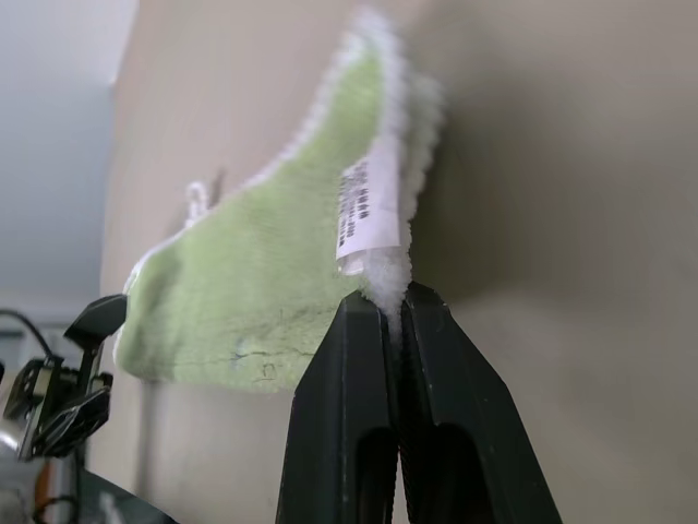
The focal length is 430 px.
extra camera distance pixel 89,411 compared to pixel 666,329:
21.4 cm
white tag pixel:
358,212
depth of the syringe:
no syringe visible
